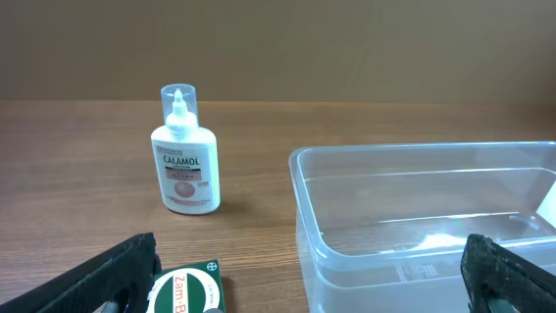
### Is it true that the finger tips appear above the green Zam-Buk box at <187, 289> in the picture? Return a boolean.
True

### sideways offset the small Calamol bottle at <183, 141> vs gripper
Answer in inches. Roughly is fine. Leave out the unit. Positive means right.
-5

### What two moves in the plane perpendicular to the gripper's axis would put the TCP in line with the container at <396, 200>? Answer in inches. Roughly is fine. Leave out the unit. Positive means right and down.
[4, 6]

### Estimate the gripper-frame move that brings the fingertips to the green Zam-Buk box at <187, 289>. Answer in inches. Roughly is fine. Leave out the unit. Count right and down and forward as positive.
[-4, 5, 4]

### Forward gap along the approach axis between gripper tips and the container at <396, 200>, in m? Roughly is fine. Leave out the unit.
0.21

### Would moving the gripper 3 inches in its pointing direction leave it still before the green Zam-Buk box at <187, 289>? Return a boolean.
True

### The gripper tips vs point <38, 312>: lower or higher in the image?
Higher

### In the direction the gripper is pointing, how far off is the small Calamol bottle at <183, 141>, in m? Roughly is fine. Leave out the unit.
0.19

